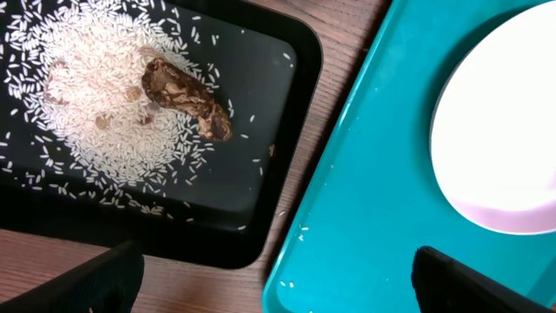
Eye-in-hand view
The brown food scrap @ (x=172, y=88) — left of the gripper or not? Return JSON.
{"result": true}
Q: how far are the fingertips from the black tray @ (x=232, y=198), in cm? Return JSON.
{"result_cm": 15.3}
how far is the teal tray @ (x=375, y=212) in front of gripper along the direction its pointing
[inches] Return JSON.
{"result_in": 5.5}
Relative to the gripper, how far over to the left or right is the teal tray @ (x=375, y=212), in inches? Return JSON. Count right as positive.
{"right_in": 3.5}
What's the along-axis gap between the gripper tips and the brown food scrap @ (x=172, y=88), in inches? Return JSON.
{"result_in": 4.7}
